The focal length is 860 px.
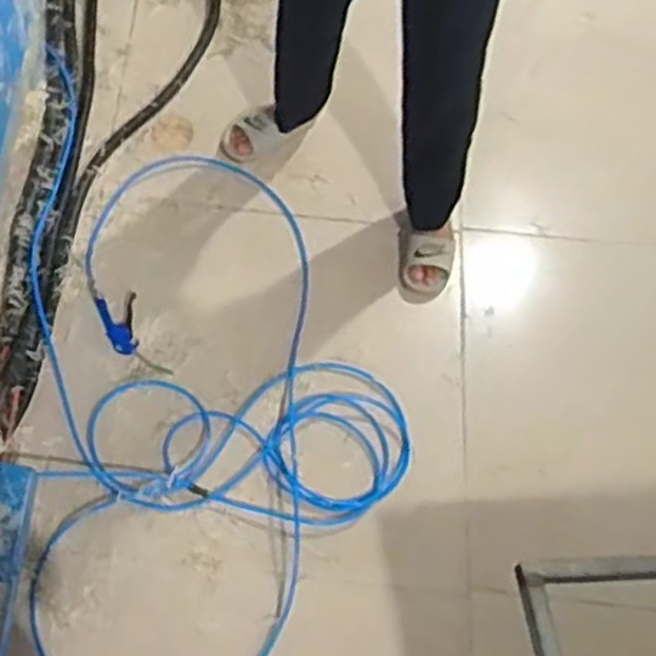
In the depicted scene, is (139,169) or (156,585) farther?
(139,169)

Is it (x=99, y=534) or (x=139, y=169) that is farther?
(x=139, y=169)

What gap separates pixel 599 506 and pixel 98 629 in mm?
910

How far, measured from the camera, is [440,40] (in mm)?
1572

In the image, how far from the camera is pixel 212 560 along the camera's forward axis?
1529 millimetres

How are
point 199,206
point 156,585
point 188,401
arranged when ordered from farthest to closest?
point 199,206
point 188,401
point 156,585

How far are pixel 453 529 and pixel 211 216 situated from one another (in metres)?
0.829

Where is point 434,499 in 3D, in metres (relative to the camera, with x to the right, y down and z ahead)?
(0.196, 0.327, 1.657)

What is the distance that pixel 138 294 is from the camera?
1.776 m

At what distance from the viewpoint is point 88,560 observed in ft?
4.876

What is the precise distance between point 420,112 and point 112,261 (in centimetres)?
68.6

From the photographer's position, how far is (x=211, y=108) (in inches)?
80.04

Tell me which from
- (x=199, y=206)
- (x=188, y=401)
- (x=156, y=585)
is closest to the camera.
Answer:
(x=156, y=585)

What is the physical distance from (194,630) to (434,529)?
0.492 meters

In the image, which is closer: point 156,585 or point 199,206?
point 156,585

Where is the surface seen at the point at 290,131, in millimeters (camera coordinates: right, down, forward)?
(-94, -437, 1970)

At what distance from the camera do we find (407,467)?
168.0cm

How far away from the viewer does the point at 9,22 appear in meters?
1.635

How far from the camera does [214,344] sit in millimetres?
1733

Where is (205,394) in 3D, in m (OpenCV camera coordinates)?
(-0.246, 0.133, 1.683)

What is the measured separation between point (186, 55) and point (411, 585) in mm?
1328

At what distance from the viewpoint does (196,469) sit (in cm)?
161.4

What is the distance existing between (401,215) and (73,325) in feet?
2.413
